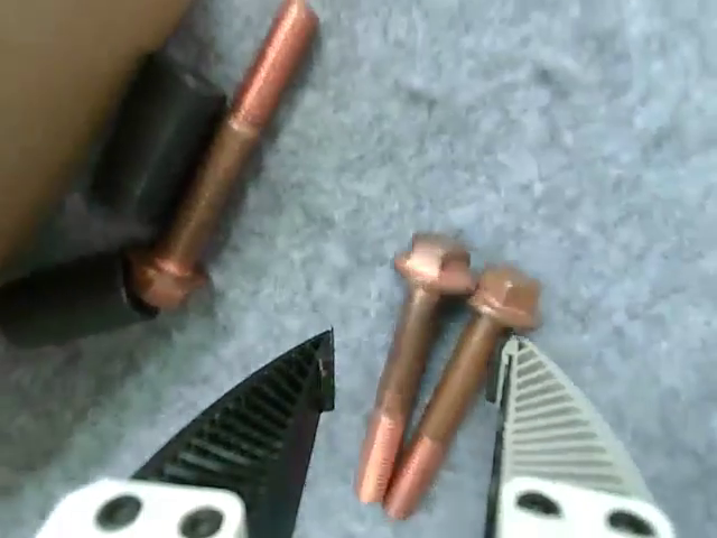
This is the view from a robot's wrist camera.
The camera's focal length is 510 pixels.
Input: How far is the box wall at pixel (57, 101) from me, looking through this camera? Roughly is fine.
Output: 90 mm.
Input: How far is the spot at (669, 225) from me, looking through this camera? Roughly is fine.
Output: 120 mm.
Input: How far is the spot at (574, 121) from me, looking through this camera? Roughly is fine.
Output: 112 mm.
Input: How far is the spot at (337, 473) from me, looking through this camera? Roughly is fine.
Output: 142 mm.
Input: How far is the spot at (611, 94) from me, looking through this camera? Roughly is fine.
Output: 111 mm.
